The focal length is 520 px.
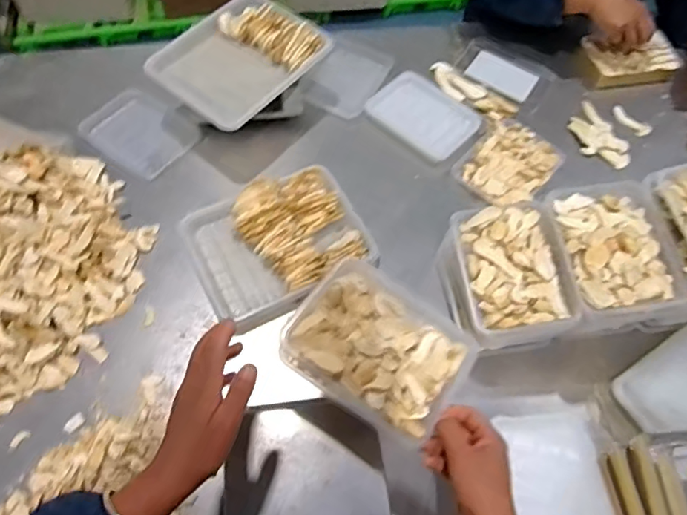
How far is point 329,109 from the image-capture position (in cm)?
97.2

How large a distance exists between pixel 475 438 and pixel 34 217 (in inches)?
26.42

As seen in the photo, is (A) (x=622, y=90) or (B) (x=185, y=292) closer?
(B) (x=185, y=292)

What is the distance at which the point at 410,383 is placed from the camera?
53.5cm

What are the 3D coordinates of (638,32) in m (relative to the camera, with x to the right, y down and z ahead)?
(0.569, -0.434, 1.008)

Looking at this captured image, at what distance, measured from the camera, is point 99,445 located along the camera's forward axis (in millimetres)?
682

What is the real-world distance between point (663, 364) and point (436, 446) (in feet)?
1.361

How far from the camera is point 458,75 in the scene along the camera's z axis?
3.397ft

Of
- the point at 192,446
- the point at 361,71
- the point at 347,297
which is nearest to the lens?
the point at 192,446

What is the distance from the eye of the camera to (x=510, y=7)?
106.2 centimetres

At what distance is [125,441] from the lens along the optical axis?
685mm

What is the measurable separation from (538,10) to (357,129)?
0.445 metres

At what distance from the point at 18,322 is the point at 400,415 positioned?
0.529m

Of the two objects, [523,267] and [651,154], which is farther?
[651,154]

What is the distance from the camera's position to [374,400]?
0.533 meters

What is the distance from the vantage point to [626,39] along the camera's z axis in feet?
3.313

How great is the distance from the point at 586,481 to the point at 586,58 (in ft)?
2.727

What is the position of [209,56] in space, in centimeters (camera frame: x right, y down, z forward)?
(-23.2, -34.9, 90.4)

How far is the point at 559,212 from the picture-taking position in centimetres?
70.6

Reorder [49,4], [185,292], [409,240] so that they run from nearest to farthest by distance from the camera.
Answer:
1. [185,292]
2. [409,240]
3. [49,4]

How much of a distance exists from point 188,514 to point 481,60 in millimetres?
954

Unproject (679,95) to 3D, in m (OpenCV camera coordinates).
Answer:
(0.689, -0.333, 1.072)

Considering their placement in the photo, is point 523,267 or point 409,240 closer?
point 523,267
